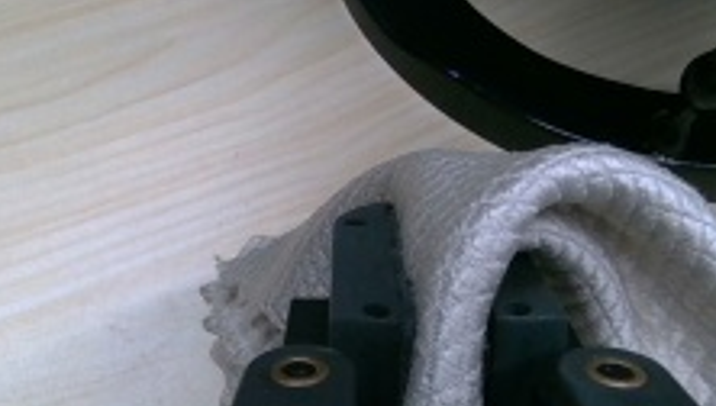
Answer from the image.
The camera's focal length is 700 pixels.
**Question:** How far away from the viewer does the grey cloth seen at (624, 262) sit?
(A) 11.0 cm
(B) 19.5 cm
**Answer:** (A) 11.0 cm

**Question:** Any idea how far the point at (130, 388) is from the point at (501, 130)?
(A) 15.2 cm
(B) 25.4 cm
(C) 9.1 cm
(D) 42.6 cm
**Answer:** (A) 15.2 cm

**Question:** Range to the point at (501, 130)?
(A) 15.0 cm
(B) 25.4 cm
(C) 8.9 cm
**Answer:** (B) 25.4 cm

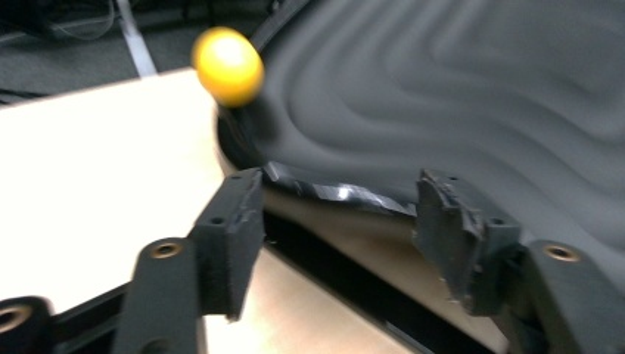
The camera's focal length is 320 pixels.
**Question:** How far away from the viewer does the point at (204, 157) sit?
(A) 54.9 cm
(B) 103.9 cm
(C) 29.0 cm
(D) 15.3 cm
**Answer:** (C) 29.0 cm

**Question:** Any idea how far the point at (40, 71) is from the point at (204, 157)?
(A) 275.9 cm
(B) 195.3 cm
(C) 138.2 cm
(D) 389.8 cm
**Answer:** (C) 138.2 cm

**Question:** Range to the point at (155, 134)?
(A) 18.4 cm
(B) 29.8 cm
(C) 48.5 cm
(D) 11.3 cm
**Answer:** (B) 29.8 cm

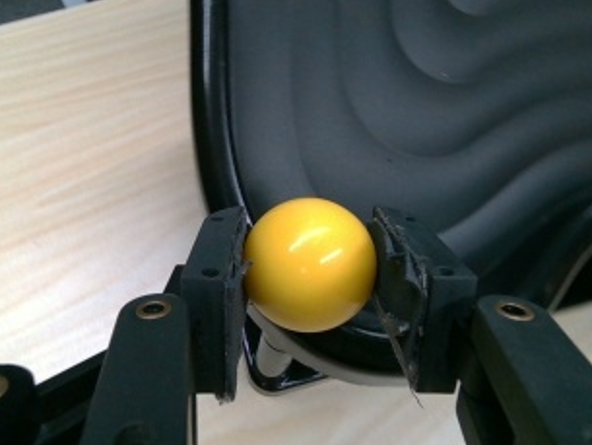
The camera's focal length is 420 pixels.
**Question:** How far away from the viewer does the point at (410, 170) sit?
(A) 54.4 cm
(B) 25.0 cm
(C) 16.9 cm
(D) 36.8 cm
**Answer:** (C) 16.9 cm

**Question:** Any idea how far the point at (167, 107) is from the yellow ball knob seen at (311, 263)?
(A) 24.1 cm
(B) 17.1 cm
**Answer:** (A) 24.1 cm

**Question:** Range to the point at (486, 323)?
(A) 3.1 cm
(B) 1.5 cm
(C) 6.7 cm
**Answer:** (C) 6.7 cm

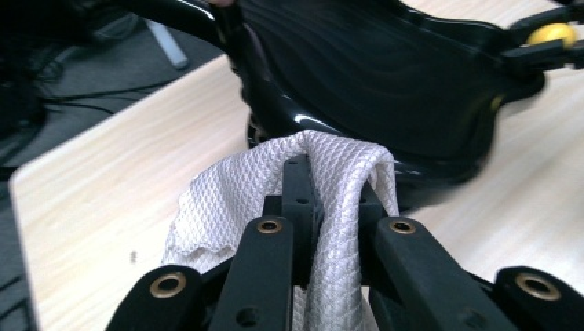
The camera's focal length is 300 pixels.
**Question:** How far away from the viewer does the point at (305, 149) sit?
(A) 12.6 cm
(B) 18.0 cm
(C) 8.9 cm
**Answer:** (A) 12.6 cm

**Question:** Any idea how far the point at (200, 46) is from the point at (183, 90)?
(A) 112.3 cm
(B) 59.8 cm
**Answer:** (A) 112.3 cm

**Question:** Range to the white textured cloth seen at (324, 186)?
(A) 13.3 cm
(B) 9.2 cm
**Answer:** (B) 9.2 cm

